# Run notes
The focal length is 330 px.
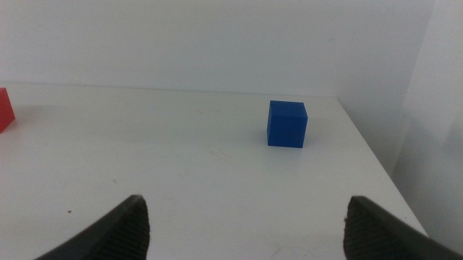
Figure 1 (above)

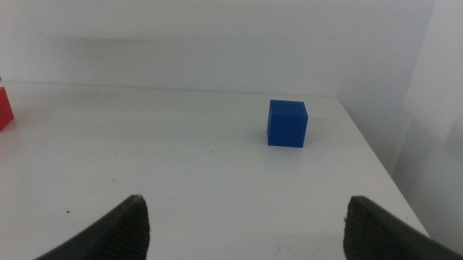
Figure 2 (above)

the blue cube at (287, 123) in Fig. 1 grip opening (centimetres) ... 5.2
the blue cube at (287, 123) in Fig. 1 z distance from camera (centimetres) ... 45.1
